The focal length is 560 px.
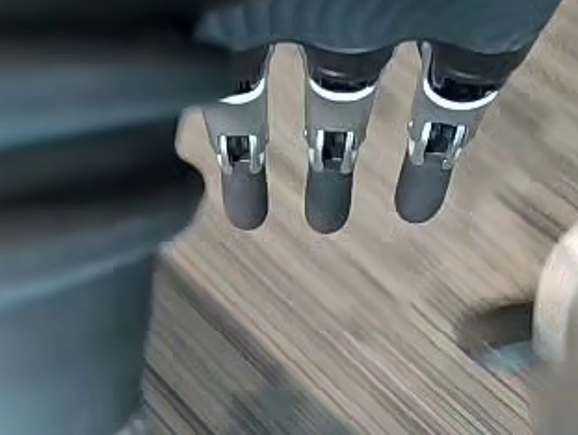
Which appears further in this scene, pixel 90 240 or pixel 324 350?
pixel 324 350

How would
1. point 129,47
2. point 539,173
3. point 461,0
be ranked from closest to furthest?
point 129,47
point 461,0
point 539,173

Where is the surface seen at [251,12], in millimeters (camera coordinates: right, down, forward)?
(-5, -27, 81)

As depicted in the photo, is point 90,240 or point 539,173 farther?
point 539,173

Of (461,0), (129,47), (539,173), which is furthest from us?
(539,173)

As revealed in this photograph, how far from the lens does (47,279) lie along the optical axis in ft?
0.20

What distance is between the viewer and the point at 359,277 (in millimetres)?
637

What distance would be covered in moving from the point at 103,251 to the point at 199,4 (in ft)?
0.09

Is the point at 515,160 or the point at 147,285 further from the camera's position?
the point at 515,160

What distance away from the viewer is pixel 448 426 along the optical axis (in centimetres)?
56.7

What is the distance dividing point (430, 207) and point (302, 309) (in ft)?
1.61

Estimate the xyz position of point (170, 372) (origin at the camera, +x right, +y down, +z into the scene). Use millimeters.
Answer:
(-148, 191, 671)

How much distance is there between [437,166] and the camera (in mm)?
155

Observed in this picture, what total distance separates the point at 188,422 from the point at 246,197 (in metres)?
0.55

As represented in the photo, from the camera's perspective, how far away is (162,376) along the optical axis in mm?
672

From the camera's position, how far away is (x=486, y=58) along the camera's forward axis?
0.11 m

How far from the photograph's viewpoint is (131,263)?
0.222ft

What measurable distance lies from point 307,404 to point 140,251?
1.916 ft

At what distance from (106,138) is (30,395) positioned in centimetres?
3.1

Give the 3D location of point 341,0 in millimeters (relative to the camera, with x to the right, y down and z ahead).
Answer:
(7, -28, 82)

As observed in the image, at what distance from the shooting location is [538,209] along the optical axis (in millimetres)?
601

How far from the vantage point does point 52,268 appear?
0.06 meters
